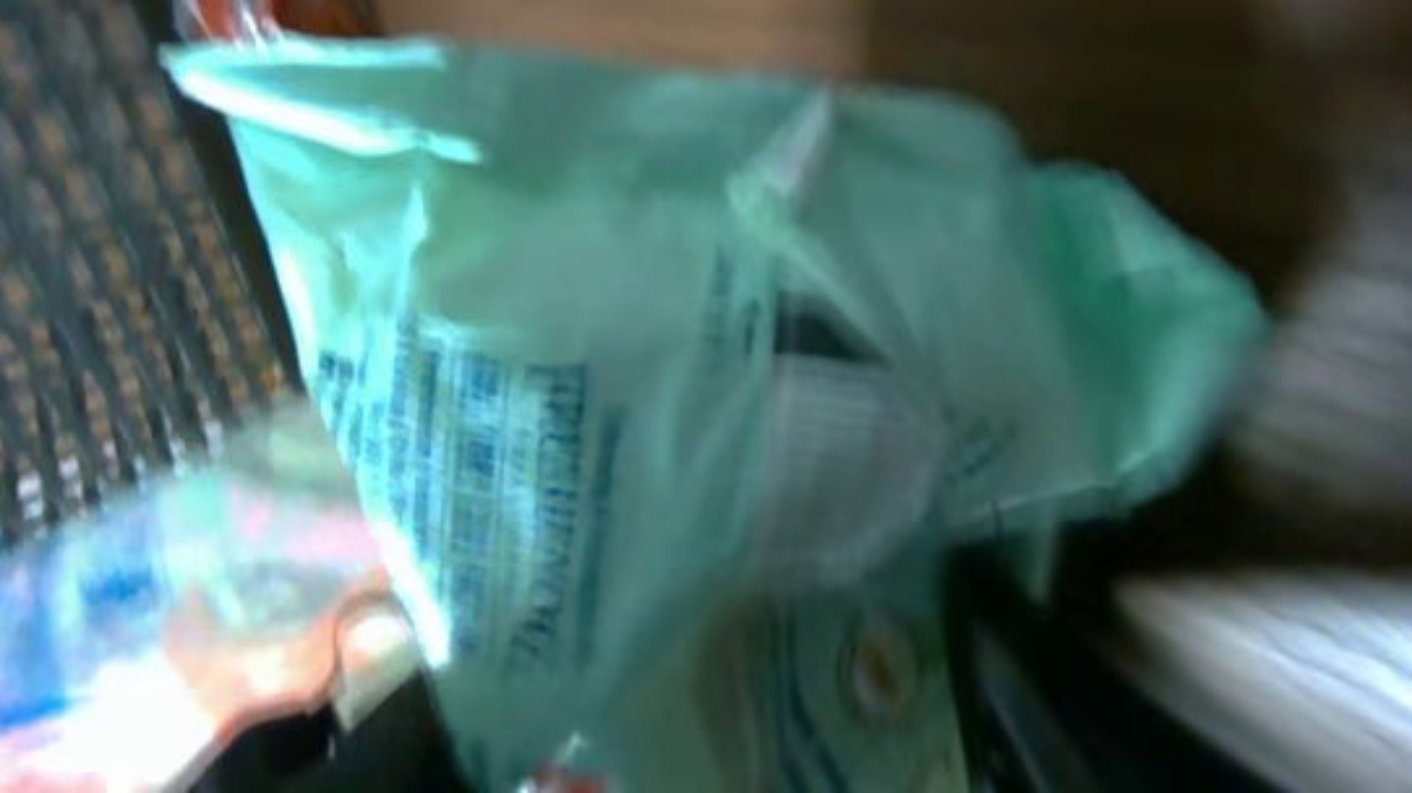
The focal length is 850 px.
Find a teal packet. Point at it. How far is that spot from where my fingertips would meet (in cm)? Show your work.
Where the fingertips would meet: at (724, 630), depth ≈ 9.5 cm
Teal packet: at (737, 345), depth ≈ 6.6 cm
Forward = object depth - fingertip depth = 6.6 - 9.5 = -2.9 cm
Right of the fingertips ≈ 0.1 cm
Down from the fingertips ≈ -3.3 cm
Straight-line distance = sqrt(forward^2 + right^2 + down^2) = sqrt((-2.9)^2 + 0.1^2 + (-3.3)^2) = 4.4 cm
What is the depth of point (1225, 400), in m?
0.06
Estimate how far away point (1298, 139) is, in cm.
5.3
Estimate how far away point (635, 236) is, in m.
0.07
